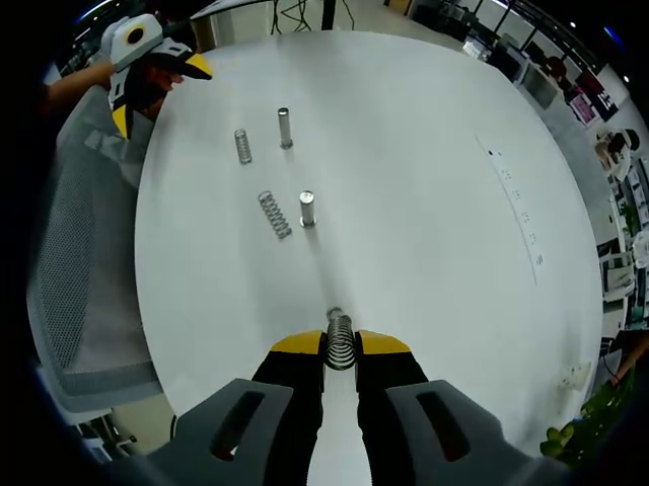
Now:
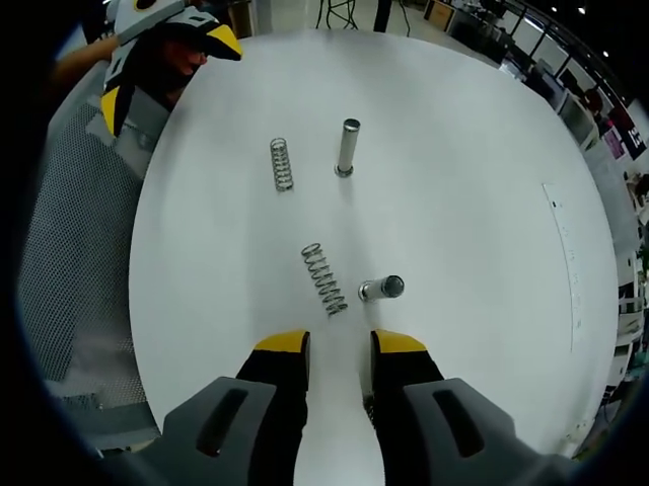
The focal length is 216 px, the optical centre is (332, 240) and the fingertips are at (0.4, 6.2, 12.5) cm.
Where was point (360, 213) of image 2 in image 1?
[299, 171]
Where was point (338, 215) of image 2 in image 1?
[284, 174]
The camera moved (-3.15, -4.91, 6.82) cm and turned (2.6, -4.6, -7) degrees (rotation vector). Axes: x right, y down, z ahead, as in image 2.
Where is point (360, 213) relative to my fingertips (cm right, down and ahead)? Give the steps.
Same point in image 1: (299, 171)
Lens distortion: small
Corrected for the turn = (299, 171) rotated by (-2.6, 4.6, 7) degrees = (325, 180)
Parallax in x = 325 - 360 = -35 px
Pixels from centre = 325 - 332 = -7 px
Depth = (focal length * move right - pixels from centre * move ahead) / parallax = (216 * (-3.15) - (-7) * 6.82) / (-35) = (-680.4 - (-47.74)) / (-35) = -632.66 / (-35) = 18.1 cm
Right of the camera = (x - centre x) * depth / focal length = (360 - 332) * 18.1 / 216 = 2.3 cm
Down from the camera = (y - centre y) * depth / focal length = (213 - 240) * 18.1 / 216 = -2.3 cm
Offset = (right, down, depth) - fingertips = (2.3, -2.3, 18.1) - (0.4, 6.2, 12.5) = (1.9, -8.5, 5.6) cm
Between the fingers? no
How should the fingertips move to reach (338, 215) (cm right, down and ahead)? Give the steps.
Same point in image 1: (284, 174)
Lens distortion: too large to triangulate
Depth ≈ 17.1 cm
Right of the camera = (x - centre x) * depth / focal length = (338 - 332) * 17.1 / 216 = 0.5 cm
Down from the camera = (y - centre y) * depth / focal length = (215 - 240) * 17.1 / 216 = -2.0 cm
Offset = (right, down, depth) - fingertips = (0.5, -2.0, 17.1) - (0.4, 6.2, 12.5) = (0.1, -8.2, 4.6) cm
Between the fingers? no
